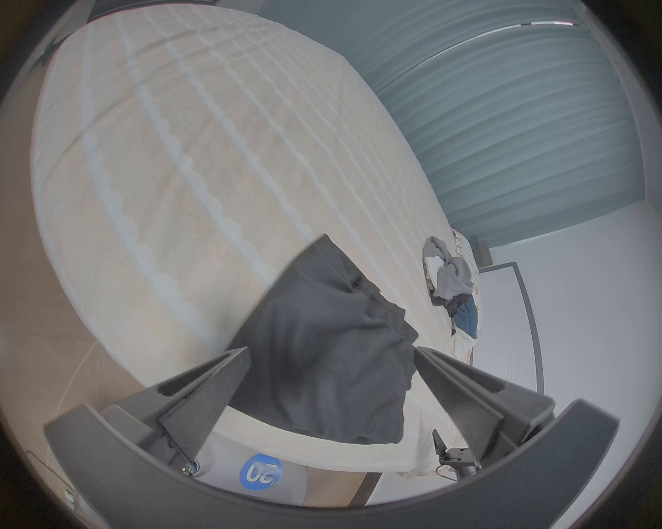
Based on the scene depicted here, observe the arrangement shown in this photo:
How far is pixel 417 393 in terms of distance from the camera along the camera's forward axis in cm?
33.1

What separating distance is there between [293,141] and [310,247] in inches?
6.85

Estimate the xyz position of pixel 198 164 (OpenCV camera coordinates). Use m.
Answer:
(-0.130, -0.100, 0.138)

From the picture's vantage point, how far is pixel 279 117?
0.228m

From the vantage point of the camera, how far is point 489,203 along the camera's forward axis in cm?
116.3

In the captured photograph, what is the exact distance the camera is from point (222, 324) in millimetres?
130

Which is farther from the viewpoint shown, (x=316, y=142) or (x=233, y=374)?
(x=316, y=142)

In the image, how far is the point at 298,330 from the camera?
0.168 m

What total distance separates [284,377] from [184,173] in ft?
0.697

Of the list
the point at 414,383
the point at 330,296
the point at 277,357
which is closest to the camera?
the point at 277,357

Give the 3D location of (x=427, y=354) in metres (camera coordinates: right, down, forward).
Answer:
(0.052, 0.047, 0.081)

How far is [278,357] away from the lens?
148mm

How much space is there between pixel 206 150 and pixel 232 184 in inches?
1.96

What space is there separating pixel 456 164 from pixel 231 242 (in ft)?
5.455

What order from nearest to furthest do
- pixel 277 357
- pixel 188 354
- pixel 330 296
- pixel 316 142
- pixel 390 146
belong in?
pixel 188 354 < pixel 277 357 < pixel 330 296 < pixel 316 142 < pixel 390 146

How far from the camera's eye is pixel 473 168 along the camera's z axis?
1.065 m

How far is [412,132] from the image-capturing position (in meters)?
1.126

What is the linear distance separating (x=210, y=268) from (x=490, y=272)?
5.838 ft

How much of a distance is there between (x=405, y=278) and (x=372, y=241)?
13.3 centimetres

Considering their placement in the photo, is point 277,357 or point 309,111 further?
point 309,111

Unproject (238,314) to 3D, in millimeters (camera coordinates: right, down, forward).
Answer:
(-78, 43, 142)

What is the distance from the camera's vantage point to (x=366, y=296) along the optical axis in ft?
0.778

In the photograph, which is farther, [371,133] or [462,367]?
[371,133]
